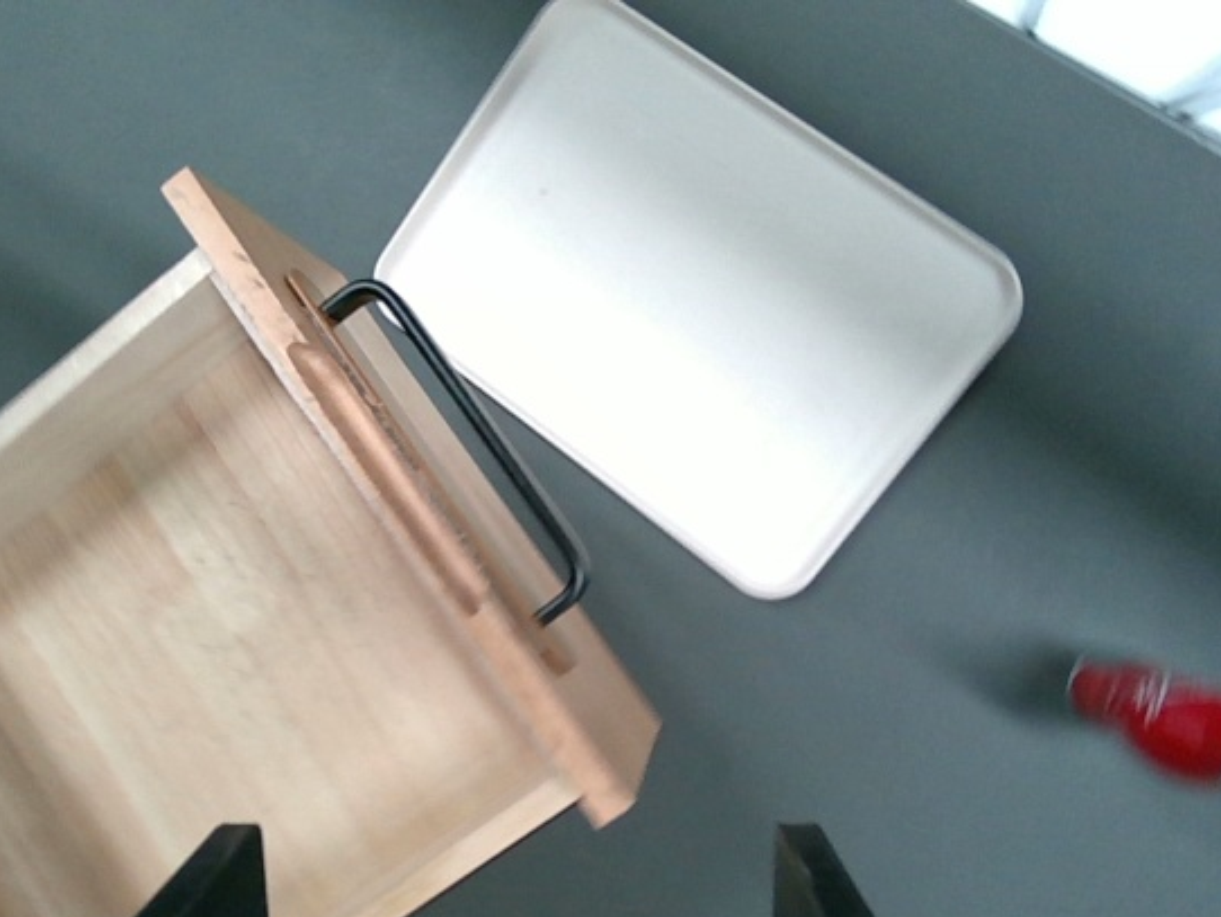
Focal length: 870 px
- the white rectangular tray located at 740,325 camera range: 594 millimeters
